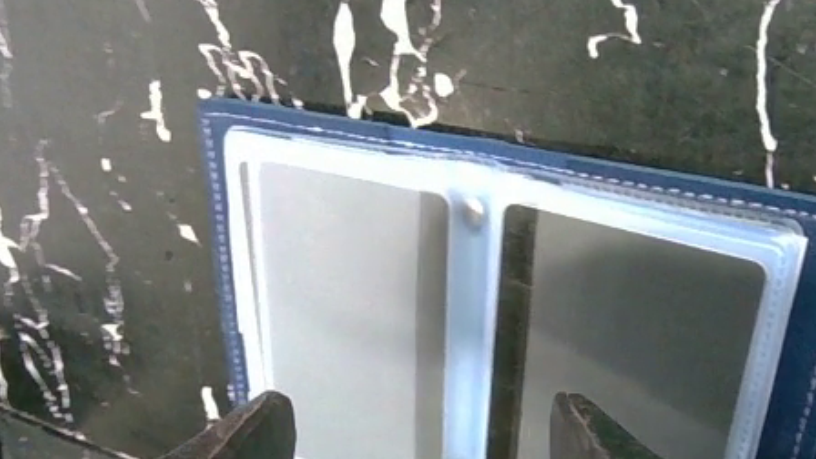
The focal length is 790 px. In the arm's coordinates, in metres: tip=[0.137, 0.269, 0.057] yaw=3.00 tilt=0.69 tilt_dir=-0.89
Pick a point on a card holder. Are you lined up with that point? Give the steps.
Card holder: at (458, 274)
Spot straight below the gripper: (499, 342)
Error right in the picture ≈ -0.011 m
Error up in the picture ≈ 0.015 m
Picture right, in the arm's axes = (cos(yaw), sin(yaw)) = (cos(3.00), sin(3.00)) = (-0.990, 0.141)
Picture up, in the arm's axes = (-sin(yaw), cos(yaw)) = (-0.141, -0.990)
Move = error right × picture right + error up × picture up = -0.011 × (-0.990, 0.141) + 0.015 × (-0.141, -0.990) = (0.009, -0.016) m
New position = tip + move = (0.137, 0.269) + (0.009, -0.016) = (0.146, 0.253) m
Distance to move = √(0.009² + (-0.016)²) = 0.018 m
Lined up (within 0.02 m)? 0.018 < 0.02, so yes
